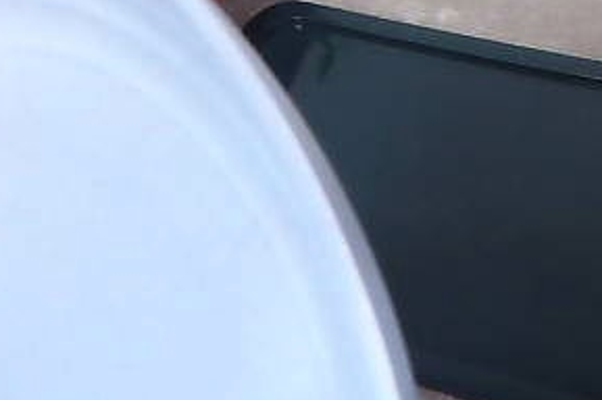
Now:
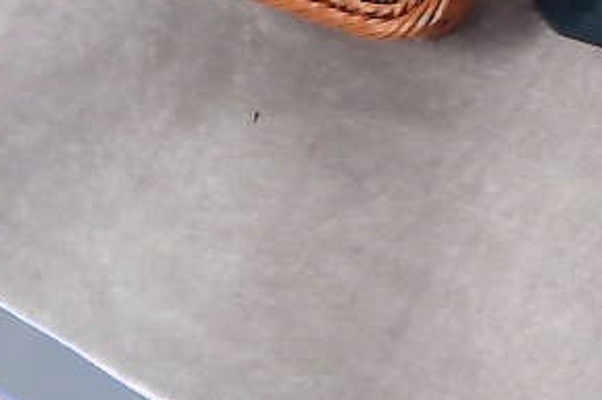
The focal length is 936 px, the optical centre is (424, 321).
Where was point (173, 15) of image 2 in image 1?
out of view
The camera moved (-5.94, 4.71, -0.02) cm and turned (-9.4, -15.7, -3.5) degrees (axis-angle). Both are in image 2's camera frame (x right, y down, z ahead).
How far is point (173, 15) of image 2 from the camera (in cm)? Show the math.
In image 1: out of view, so can't triangulate
Depth by eye ≈ 53.3 cm
